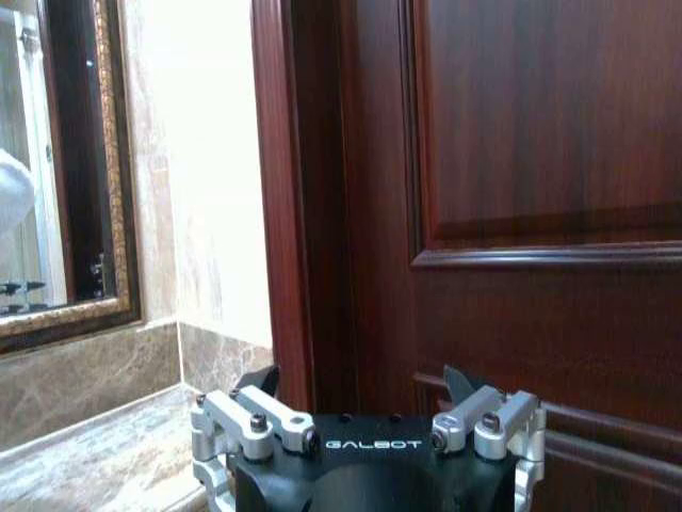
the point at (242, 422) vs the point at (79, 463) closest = The point at (242, 422).
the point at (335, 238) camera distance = 575 mm.
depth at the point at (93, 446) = 598 mm.
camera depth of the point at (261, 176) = 549 mm.
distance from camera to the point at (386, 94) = 528 mm.
